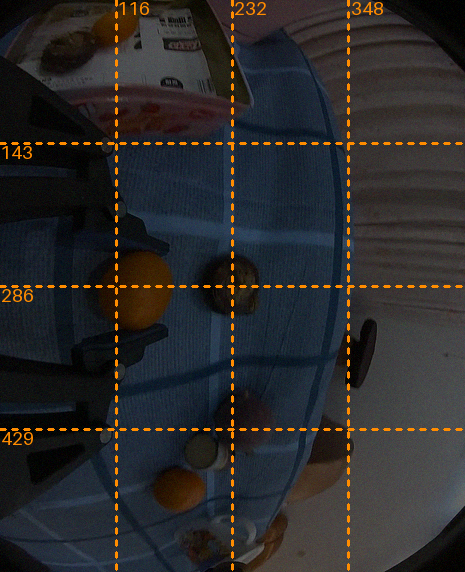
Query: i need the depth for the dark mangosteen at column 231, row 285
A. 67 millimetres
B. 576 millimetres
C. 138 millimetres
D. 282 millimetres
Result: C. 138 millimetres
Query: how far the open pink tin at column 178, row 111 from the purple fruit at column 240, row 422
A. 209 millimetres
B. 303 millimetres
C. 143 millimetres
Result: A. 209 millimetres
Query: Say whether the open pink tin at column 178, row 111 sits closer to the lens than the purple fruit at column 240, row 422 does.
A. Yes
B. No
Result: A. Yes
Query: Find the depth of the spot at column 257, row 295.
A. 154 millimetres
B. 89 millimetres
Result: A. 154 millimetres
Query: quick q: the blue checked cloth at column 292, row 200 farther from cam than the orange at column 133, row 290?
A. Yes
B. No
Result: A. Yes
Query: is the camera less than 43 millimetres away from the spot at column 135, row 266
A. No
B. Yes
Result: A. No
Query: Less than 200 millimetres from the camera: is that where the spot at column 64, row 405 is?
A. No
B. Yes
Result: B. Yes
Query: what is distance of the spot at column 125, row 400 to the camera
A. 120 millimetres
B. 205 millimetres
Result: A. 120 millimetres
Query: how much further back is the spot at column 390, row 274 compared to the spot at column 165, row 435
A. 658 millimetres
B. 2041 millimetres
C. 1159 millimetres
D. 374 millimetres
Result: C. 1159 millimetres
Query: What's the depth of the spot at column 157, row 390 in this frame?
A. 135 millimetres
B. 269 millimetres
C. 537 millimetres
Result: A. 135 millimetres
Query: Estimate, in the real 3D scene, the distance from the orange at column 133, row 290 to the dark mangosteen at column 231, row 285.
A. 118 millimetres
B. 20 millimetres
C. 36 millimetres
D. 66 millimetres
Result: D. 66 millimetres
